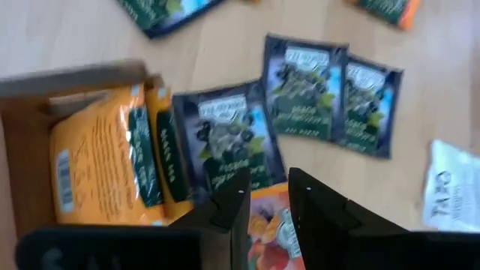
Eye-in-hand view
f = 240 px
Before approaching the box seen at x=31, y=142, how far must I move horizontally and vertically to be lined up, in centimeters?
Answer: Left: 11.2 centimetres / up: 1.4 centimetres.
Estimate the distance between the camera and the box seen at x=31, y=142. In centimeters, please.
Answer: 11.6 centimetres.
